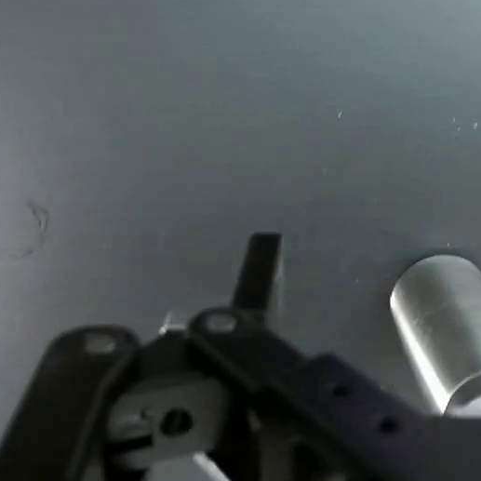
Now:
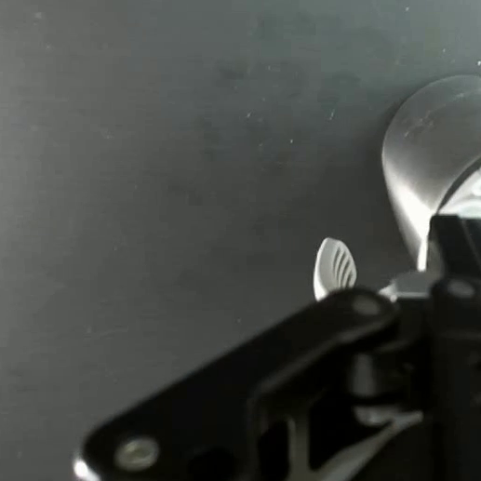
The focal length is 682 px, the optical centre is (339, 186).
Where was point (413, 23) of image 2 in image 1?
[407, 223]
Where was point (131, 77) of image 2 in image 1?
[227, 267]
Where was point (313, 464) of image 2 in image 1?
on the gripper
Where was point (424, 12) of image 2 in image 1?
[414, 217]
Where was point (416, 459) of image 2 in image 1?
on the gripper
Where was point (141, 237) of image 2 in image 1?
hidden
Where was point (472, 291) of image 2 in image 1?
on the gripper
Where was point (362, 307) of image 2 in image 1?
on the gripper
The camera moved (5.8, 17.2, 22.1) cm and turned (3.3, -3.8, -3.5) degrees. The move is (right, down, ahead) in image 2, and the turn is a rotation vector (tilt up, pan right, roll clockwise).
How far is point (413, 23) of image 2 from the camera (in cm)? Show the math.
Match in image 1: (407, 223)
Lens distortion: small
Without the rotation = (407, 223) rotated by (-3.3, 3.8, 3.5) degrees = (450, 269)
Parallax in y = 269 - 23 = 246 px
Pixels from centre = 269 - 186 = 83 px
Depth = (focal length * move down - pixels from centre * move ahead) / parallax = (682 * 17.2 - 83 * 22.1) / 246 = (11730.4 - 1834.3) / 246 = 9896.1 / 246 = 40.2 cm
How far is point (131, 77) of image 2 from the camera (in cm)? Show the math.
Match in image 1: (227, 267)
Lens distortion: small
Without the rotation = (227, 267) rotated by (-3.3, 3.8, 3.5) degrees = (266, 301)
Parallax in y = 301 - 77 = 224 px
Pixels from centre = 301 - 186 = 115 px
Depth = (focal length * move down - pixels from centre * move ahead) / parallax = (682 * 17.2 - 115 * 22.1) / 224 = (11730.4 - 2541.5) / 224 = 9188.9 / 224 = 41.0 cm
